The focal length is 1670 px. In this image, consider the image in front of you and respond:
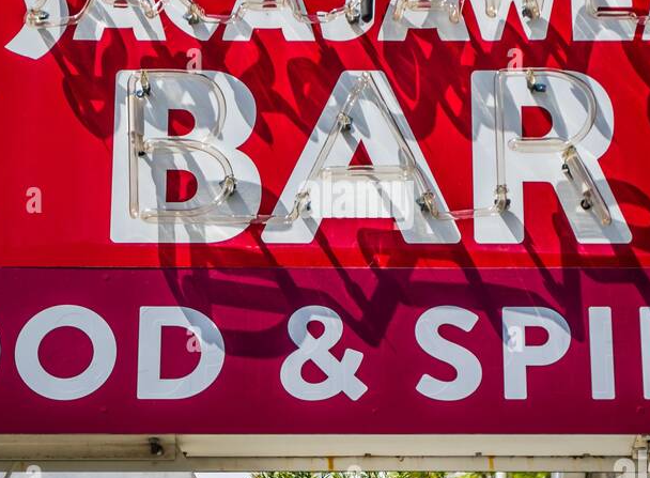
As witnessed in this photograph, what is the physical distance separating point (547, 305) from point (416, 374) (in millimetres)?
581

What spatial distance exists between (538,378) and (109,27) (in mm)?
2872

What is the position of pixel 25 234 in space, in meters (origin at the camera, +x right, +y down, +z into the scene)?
(-1.33, -0.02, 7.46)

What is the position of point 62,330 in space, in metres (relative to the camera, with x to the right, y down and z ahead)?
(-0.99, 0.35, 6.33)

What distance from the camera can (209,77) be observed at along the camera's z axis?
773 centimetres

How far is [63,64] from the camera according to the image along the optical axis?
7.77 meters

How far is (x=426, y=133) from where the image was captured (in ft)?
24.9

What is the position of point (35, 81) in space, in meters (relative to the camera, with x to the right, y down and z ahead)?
(-1.33, -0.72, 7.73)

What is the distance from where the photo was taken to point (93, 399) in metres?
6.26

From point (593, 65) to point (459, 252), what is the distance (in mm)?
1139

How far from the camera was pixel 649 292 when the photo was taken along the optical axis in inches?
249

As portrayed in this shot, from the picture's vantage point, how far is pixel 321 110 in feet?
25.2

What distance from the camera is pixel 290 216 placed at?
7318 millimetres

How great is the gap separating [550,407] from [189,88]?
2505 millimetres

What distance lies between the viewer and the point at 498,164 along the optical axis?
7439 mm

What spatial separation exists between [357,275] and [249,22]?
187 cm

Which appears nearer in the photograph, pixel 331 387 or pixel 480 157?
pixel 331 387

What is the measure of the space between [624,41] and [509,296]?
184cm

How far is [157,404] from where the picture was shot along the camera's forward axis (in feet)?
20.5

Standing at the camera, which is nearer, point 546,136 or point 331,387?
point 331,387

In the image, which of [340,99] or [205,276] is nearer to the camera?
[205,276]
